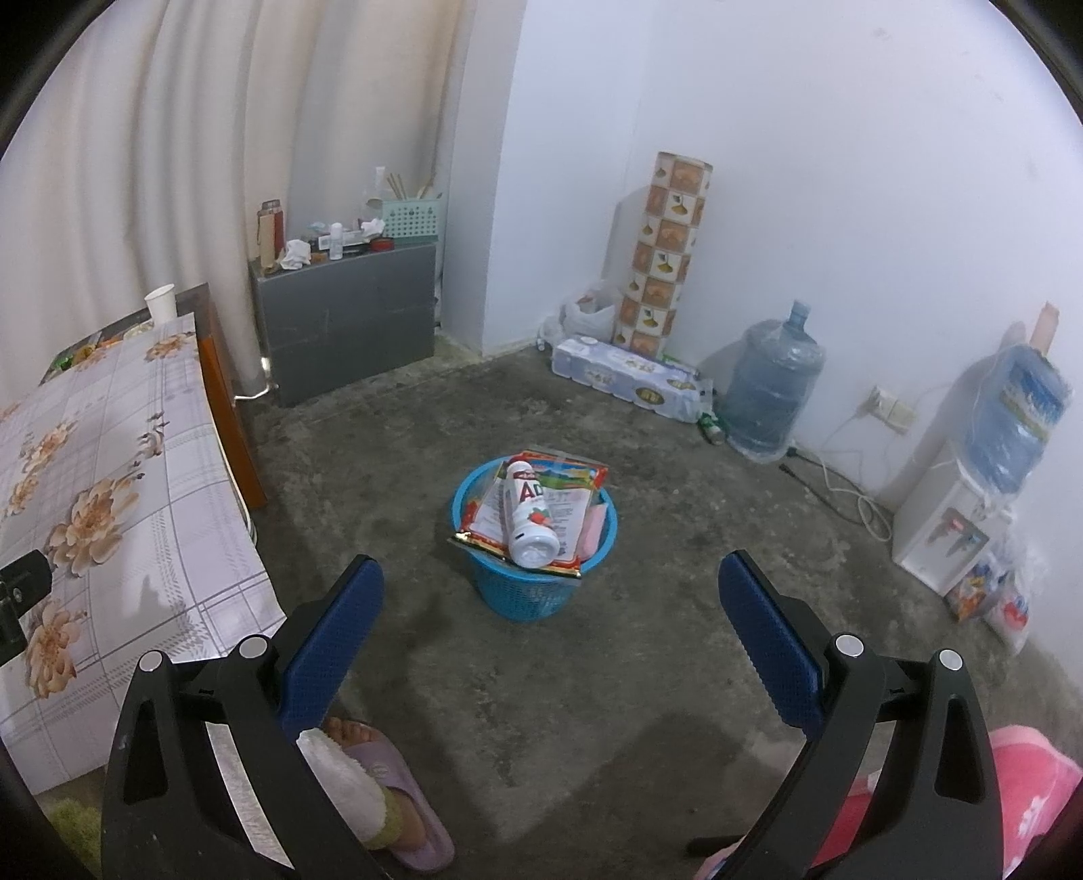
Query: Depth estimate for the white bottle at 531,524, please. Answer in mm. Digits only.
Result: 482
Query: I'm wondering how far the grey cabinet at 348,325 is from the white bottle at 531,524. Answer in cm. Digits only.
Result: 93.4
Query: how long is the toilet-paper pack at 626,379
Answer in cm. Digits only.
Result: 55.3
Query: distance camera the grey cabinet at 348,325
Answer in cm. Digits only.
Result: 108.0
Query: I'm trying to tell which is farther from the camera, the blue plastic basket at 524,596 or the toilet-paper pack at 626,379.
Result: toilet-paper pack
